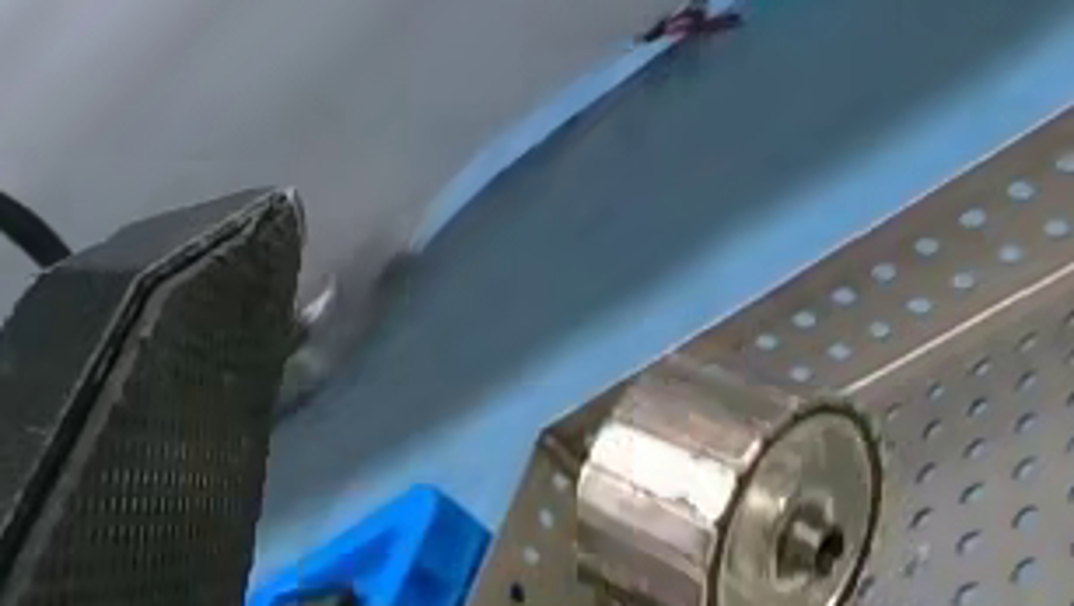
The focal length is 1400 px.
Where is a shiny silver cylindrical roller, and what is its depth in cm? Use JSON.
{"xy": [729, 499], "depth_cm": 15.7}
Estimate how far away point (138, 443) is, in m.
0.07
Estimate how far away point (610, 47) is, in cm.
84.6
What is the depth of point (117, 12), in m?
0.88
